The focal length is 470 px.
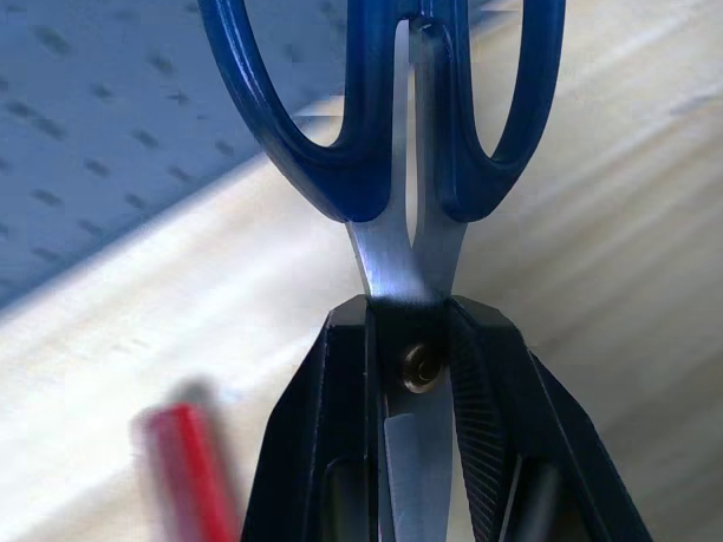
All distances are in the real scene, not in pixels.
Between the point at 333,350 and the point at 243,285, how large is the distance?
147mm

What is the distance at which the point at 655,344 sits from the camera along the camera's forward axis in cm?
15.9

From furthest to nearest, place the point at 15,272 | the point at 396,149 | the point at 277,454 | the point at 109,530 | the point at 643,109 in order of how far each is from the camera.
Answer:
the point at 15,272 → the point at 643,109 → the point at 109,530 → the point at 396,149 → the point at 277,454

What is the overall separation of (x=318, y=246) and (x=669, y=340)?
14.2 centimetres

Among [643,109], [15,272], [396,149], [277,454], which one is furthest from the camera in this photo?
[15,272]

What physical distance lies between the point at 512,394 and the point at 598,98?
194mm

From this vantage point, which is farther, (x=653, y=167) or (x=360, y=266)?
(x=653, y=167)

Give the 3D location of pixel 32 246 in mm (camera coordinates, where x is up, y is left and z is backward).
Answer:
(13, 172, -243)

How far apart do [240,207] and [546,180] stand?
0.145 m

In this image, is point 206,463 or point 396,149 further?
point 206,463

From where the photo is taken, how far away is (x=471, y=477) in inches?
3.10

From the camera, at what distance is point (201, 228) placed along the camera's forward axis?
23.3cm

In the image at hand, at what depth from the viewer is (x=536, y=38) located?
0.331ft

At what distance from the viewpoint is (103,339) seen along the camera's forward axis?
217mm

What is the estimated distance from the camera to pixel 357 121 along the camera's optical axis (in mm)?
85

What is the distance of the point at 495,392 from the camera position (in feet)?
0.220

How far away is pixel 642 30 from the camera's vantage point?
221 millimetres

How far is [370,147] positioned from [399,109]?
11 millimetres

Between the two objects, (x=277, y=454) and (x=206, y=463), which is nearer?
(x=277, y=454)

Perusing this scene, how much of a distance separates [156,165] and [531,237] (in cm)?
18.4

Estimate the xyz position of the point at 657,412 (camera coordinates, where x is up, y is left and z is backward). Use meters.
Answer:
(-0.047, -0.098, -0.150)

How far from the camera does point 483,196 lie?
93mm

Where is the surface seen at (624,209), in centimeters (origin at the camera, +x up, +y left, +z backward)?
(2.5, -10.5, -18.4)
